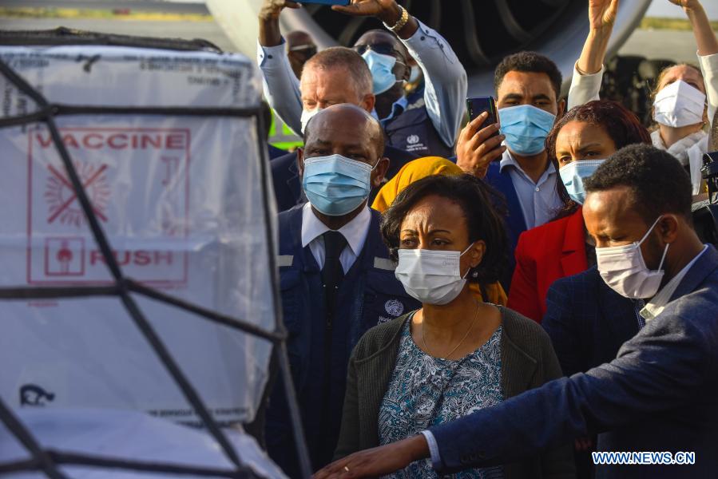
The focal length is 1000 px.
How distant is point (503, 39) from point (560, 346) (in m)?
3.49

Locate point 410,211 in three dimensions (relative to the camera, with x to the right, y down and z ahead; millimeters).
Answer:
(142, -79, 2781)

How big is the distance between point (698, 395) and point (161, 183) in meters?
1.38

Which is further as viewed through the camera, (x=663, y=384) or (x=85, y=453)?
(x=663, y=384)

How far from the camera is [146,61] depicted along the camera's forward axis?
1.48m

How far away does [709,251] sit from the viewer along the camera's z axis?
2393mm

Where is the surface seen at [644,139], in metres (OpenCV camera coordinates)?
(0.90, -0.32, 3.14)

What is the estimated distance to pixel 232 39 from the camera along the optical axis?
5.75 m

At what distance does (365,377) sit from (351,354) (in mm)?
143

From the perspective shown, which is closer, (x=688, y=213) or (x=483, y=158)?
(x=688, y=213)

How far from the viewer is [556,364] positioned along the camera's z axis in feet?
8.47

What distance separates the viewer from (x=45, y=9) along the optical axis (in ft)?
24.6

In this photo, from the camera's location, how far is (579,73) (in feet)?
12.9

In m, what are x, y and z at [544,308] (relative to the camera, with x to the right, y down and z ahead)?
(0.56, 0.21, 3.04)

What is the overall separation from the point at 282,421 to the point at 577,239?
3.51 ft

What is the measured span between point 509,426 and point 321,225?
1030 millimetres

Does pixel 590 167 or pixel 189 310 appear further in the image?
pixel 590 167

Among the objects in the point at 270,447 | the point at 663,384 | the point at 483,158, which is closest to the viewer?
the point at 663,384

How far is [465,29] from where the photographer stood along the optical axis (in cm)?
588

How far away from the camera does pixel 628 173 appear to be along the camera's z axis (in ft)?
8.04

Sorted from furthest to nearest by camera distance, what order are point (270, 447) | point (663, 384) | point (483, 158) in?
point (483, 158) > point (270, 447) > point (663, 384)

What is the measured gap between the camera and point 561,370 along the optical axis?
2670 millimetres

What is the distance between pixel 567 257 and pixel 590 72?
1.14 metres
